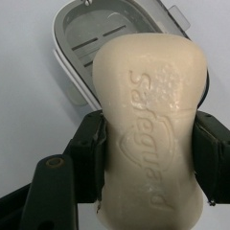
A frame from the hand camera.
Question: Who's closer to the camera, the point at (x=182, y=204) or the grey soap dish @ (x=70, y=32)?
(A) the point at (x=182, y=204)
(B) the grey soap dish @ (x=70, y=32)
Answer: A

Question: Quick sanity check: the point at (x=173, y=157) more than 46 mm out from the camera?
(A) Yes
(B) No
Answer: A

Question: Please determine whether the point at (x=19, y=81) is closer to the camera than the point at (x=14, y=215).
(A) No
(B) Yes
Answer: A

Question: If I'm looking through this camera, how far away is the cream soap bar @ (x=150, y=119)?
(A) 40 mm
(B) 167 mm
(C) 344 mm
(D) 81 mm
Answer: D

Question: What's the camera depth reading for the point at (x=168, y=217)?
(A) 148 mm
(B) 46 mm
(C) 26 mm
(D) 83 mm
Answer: D

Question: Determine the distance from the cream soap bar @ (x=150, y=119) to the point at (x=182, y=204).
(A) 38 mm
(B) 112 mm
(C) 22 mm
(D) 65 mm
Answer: A

